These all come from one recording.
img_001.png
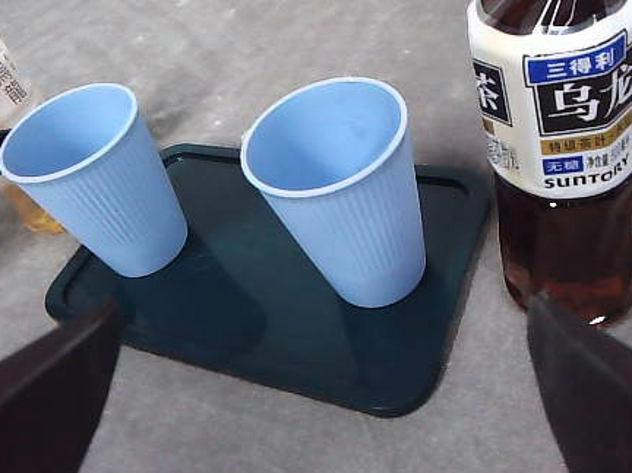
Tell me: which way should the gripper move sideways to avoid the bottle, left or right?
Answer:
Left.
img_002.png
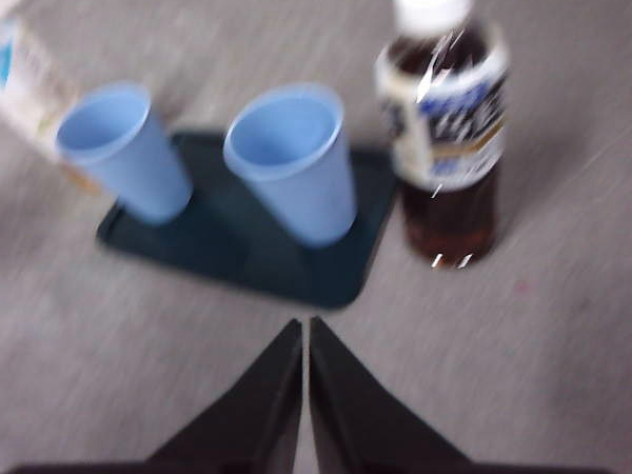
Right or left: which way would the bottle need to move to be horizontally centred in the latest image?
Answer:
Left.
